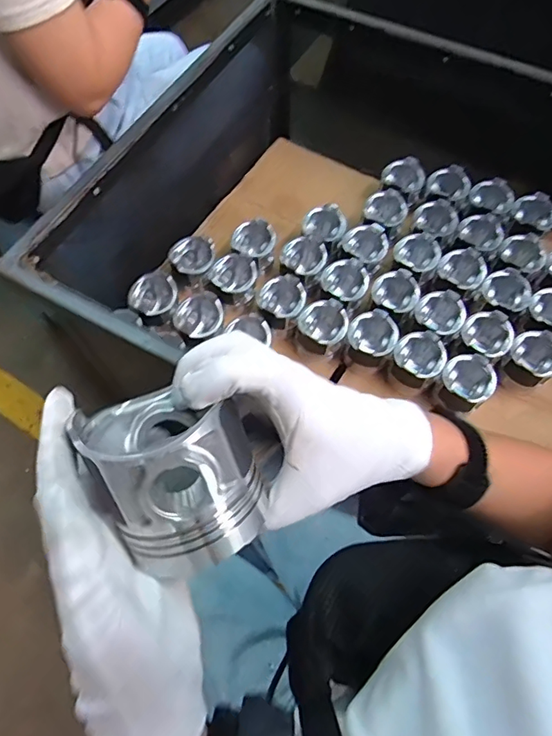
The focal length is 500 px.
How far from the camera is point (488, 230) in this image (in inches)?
36.68

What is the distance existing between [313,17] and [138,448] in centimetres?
94.0

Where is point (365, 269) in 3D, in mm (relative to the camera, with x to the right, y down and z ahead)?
(157, -174, 885)

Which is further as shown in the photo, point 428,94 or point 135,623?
point 428,94

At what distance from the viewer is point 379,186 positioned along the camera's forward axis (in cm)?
99.9

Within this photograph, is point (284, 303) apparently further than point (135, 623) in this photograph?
Yes

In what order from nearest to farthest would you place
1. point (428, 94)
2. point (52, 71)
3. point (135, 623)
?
point (135, 623) → point (52, 71) → point (428, 94)

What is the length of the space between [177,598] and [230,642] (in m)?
0.341

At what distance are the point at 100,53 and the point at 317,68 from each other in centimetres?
113.9

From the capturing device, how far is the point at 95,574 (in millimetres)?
205

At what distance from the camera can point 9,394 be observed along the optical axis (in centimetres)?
124.7

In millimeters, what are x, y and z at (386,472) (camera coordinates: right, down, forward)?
(68, 65, 311)

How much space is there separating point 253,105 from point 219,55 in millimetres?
155

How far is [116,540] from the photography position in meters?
0.265

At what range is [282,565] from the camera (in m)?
0.648

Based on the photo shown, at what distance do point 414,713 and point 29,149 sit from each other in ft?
2.781

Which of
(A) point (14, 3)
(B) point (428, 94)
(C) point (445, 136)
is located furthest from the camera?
(C) point (445, 136)

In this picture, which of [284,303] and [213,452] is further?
[284,303]

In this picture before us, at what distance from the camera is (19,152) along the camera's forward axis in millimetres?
769

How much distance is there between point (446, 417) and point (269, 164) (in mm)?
899

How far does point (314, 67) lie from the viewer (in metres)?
1.597

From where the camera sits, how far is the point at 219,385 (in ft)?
0.803

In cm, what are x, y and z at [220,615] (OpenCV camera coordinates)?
(-6.4, 28.5, 57.8)
